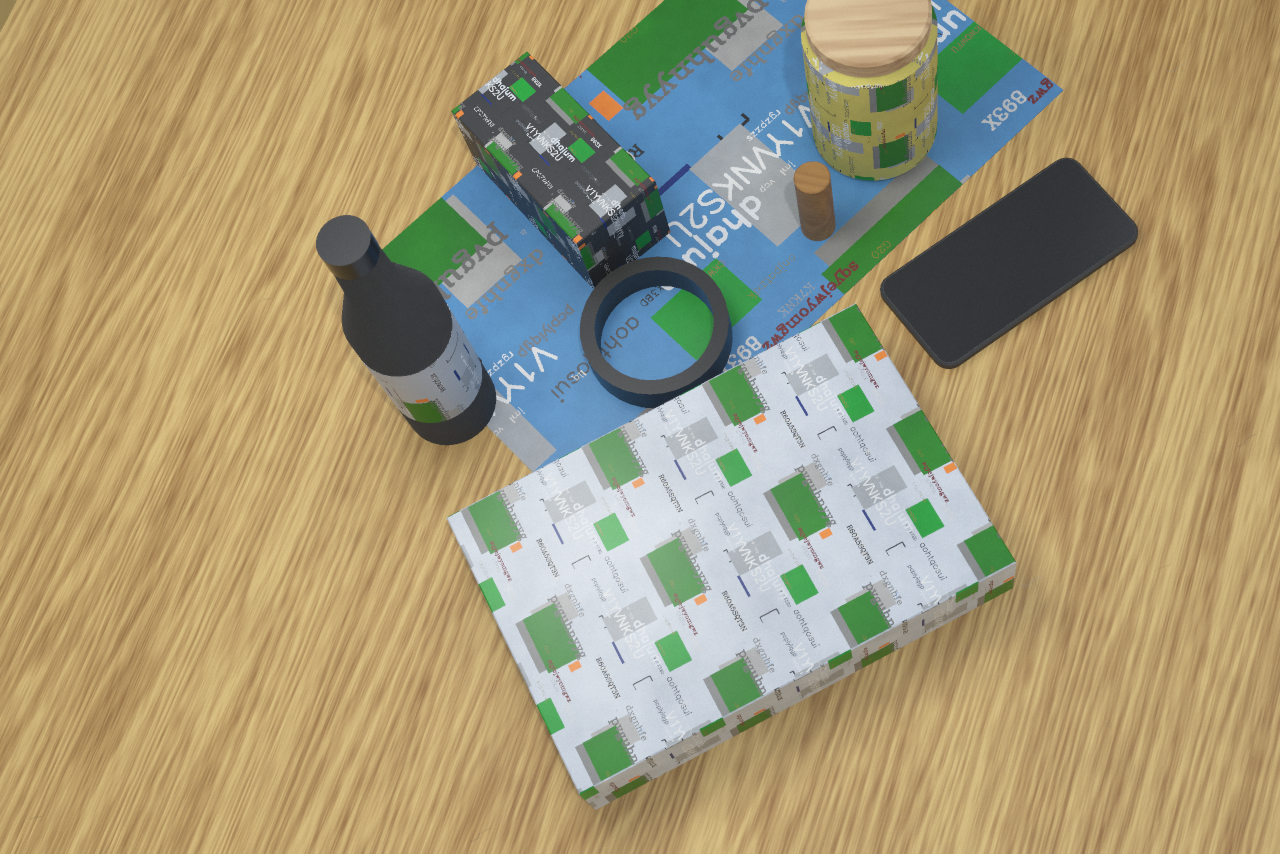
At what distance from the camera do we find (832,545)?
40.86 inches

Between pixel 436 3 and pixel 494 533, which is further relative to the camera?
pixel 436 3

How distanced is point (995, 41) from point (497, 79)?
0.33 metres

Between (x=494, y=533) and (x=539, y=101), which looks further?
(x=539, y=101)

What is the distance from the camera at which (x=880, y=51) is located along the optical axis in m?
1.05

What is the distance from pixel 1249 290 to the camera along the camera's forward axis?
1112mm

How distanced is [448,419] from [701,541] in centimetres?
18.3

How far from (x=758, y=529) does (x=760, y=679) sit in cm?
8.9

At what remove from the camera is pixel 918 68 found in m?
1.07

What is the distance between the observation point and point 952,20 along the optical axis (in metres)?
1.21

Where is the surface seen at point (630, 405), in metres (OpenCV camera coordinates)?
(-0.006, -0.014, 1.147)

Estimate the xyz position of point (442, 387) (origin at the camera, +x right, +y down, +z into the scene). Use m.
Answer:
(-0.118, -0.024, 1.079)

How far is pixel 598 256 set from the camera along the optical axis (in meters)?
1.14

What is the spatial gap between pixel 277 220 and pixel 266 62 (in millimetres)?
129

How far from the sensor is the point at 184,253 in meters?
1.24

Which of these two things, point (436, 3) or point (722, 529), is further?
point (436, 3)

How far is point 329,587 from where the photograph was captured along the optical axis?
1134 millimetres
